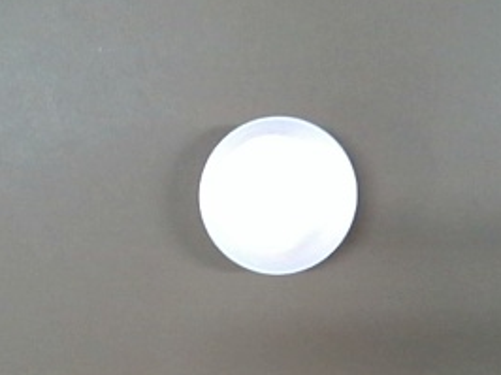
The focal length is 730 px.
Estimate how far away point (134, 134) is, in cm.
58.7
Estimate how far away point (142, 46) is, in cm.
57.4
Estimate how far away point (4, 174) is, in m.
0.591
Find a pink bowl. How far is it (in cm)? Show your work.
Pixel: (277, 196)
Endpoints: (198, 196), (358, 196)
Size in pixels = 358 - 198 = 160 px
Real size ≈ 12.3 cm
Depth = focal length × real size / size in pixels = 730 × 12.3 / 160 = 56.1 cm
